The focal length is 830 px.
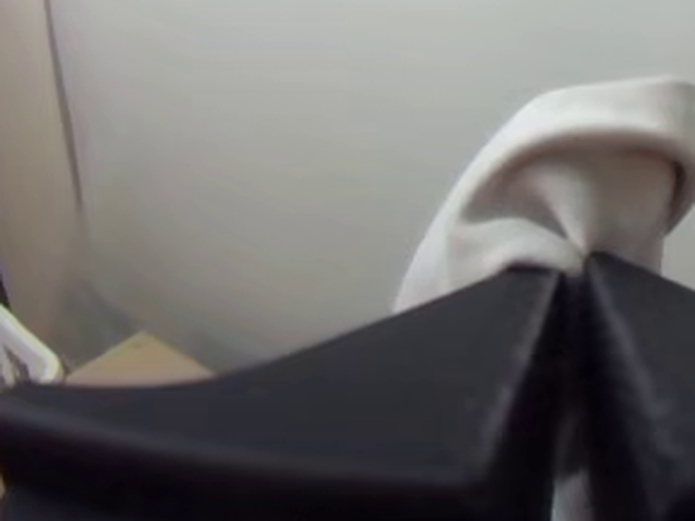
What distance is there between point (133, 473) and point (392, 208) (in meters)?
0.810

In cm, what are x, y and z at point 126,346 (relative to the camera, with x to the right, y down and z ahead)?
(-28.6, 11.8, 104.1)

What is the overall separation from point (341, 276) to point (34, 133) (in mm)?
749

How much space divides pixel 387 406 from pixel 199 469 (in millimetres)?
15

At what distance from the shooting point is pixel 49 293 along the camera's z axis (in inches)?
65.37

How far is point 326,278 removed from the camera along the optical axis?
97.3 cm

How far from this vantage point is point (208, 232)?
1.106 metres

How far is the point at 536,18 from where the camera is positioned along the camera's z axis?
2.116 feet

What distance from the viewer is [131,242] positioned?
1.282 metres

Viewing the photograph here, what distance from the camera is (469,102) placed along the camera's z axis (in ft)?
2.387

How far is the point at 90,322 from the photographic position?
1.547 m

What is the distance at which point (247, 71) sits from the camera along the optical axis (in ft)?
3.015

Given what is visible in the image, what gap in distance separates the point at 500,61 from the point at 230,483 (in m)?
0.682

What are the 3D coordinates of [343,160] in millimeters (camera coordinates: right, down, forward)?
(-4, -104, 868)

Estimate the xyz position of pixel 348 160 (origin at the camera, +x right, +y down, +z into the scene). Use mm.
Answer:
(1, -103, 862)

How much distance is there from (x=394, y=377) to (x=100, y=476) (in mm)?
24

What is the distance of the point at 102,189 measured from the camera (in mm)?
1284
